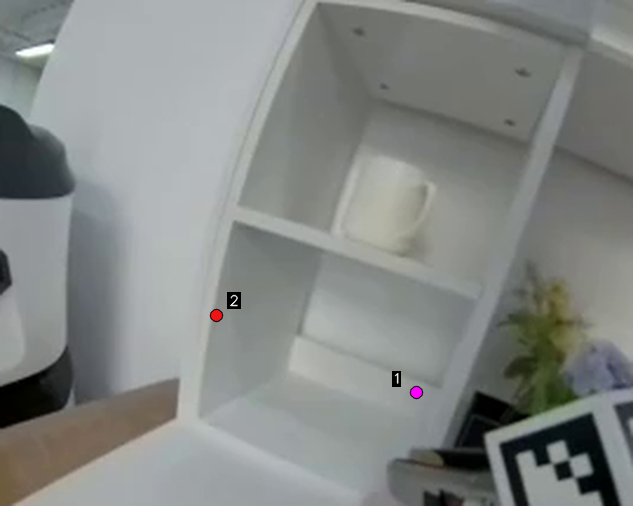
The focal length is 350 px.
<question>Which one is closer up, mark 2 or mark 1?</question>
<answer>mark 2</answer>
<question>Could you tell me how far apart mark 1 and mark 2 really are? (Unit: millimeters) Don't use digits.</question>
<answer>three hundred twenty-one millimetres</answer>
